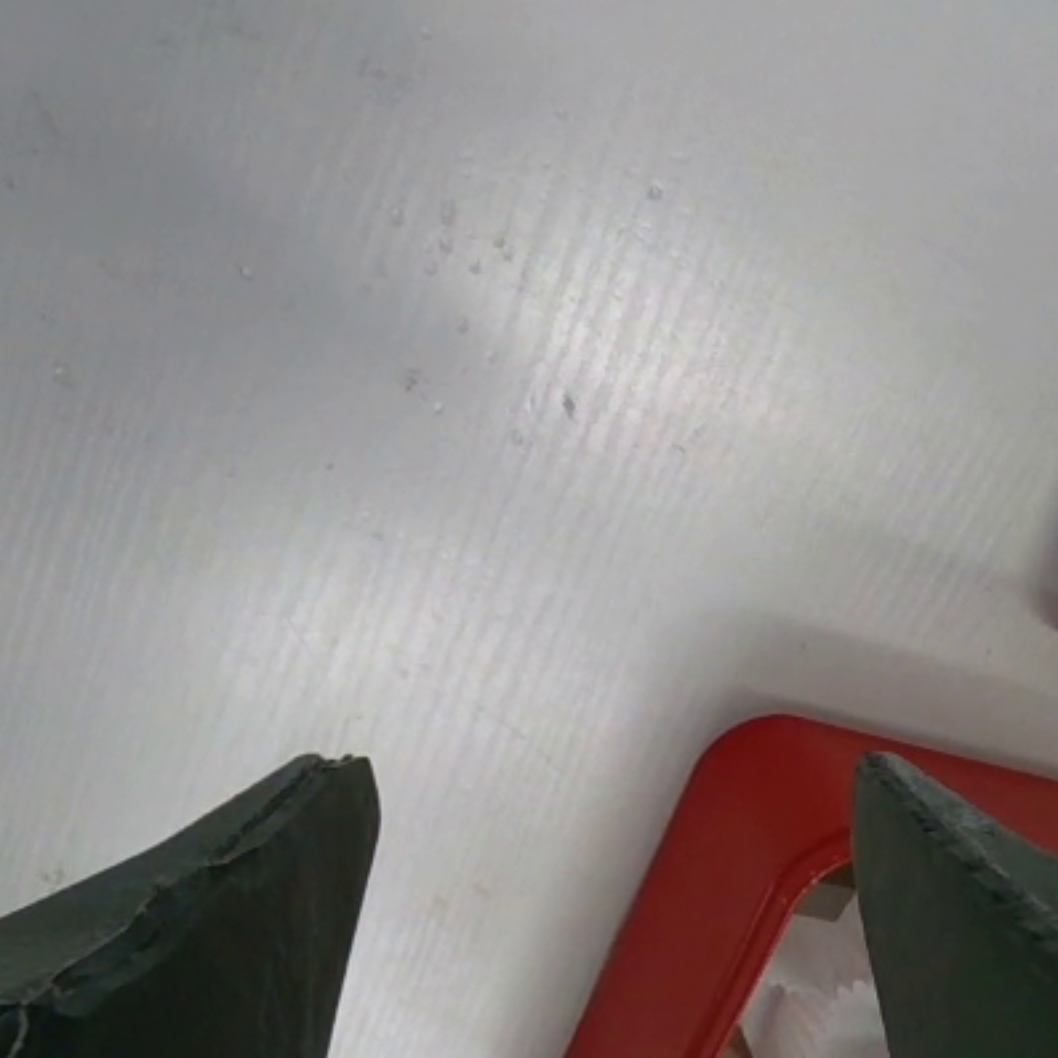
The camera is 0.249 meters above the tabletop.
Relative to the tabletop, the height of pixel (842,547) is 0.000 meters.
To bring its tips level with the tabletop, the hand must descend 0.125 meters.
